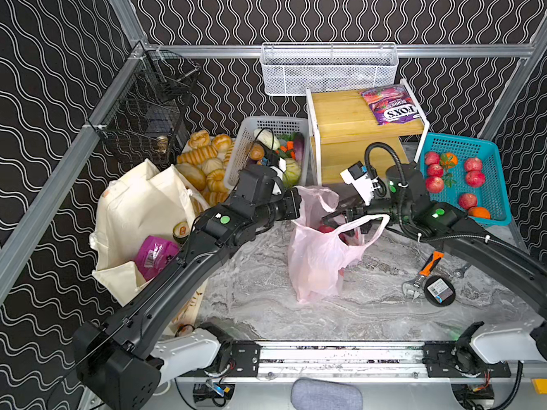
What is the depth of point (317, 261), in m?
0.701
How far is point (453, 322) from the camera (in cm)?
82.2
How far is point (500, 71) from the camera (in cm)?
102.2
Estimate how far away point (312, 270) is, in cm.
71.1
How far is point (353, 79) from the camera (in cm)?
97.2
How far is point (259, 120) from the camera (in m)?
1.170
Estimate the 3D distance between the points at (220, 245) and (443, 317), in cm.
65.5
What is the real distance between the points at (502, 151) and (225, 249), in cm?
105.8
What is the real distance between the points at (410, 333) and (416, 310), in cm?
6.6
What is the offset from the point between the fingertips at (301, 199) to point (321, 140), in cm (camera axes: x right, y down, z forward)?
5.0, -14.6, 1.1
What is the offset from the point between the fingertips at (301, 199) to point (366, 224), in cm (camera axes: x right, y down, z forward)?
13.7, 3.9, -15.0
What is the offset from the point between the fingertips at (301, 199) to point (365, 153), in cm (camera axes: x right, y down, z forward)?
13.6, -10.3, -15.0
